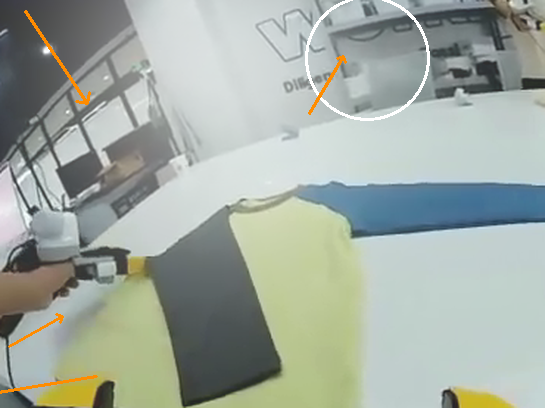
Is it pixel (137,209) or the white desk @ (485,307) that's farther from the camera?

Farther: pixel (137,209)

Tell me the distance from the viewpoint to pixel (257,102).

That's 2907 millimeters.

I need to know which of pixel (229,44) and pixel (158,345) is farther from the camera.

Pixel (229,44) is the more distant one.

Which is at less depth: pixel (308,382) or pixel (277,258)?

Looks like pixel (308,382).

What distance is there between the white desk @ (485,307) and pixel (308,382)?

Looks like 149 millimeters.

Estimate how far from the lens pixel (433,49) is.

Looks like 2234 millimeters.

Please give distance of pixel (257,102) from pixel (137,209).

About 2180 millimeters apart.

